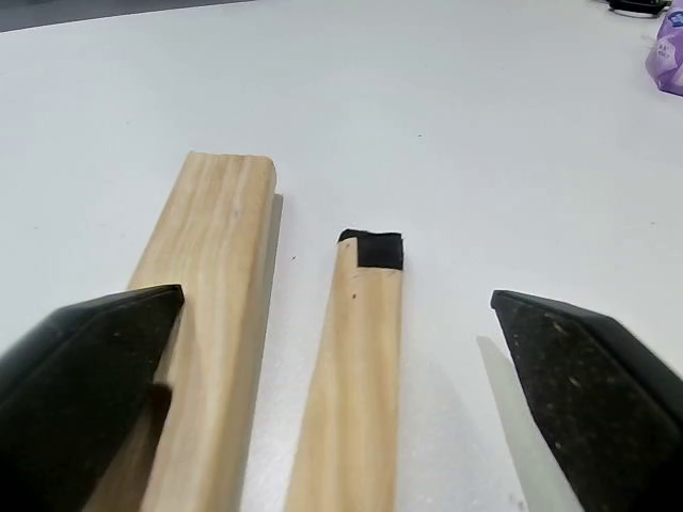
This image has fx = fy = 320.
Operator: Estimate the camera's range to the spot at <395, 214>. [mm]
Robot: I'd say 145 mm.
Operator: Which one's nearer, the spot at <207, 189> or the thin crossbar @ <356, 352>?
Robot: The thin crossbar @ <356, 352> is nearer.
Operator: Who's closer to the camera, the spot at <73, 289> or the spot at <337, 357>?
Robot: Should be the spot at <337, 357>.
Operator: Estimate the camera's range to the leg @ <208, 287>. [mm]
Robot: It's roughly 101 mm from the lens.
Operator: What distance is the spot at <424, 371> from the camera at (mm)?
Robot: Somewhere near 101 mm.
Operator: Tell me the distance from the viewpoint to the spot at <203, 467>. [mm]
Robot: Close to 74 mm.
